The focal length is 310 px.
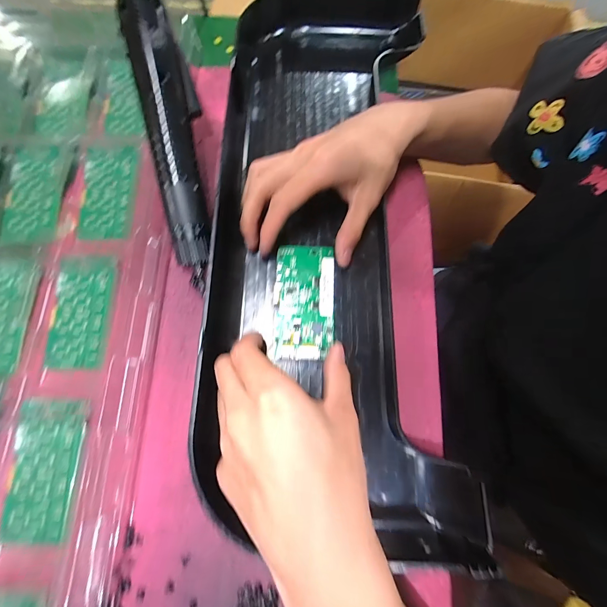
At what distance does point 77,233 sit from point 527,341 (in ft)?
1.480

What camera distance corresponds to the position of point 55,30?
32.0 centimetres

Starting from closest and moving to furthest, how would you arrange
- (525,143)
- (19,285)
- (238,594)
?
(238,594) → (19,285) → (525,143)

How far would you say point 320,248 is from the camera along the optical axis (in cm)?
26.7

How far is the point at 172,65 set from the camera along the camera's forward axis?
23.2 cm

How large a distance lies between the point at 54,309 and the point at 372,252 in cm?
27.0

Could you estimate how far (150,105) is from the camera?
23.3 cm

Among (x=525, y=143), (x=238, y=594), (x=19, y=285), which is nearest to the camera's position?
(x=238, y=594)

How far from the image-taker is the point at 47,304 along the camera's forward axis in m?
0.255

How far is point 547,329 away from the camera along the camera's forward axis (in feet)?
1.041

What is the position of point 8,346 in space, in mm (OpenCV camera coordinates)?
(-233, 34, 246)

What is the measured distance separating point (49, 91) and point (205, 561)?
45.1 cm

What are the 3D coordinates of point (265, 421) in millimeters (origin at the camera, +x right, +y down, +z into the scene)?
(-19, 60, 158)

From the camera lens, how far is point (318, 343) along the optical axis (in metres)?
0.244

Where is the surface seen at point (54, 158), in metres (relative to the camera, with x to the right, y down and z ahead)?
(-0.234, -0.136, 0.292)

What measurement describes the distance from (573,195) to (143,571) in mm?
446

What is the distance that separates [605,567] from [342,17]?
52.3 centimetres

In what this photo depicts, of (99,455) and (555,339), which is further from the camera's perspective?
(555,339)

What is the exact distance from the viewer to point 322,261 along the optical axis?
10.41 inches

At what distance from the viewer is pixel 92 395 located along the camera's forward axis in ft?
0.774

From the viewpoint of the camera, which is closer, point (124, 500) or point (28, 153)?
point (124, 500)

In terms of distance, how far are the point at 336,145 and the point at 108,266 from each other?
0.207 m

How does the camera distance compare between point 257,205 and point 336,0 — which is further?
point 336,0
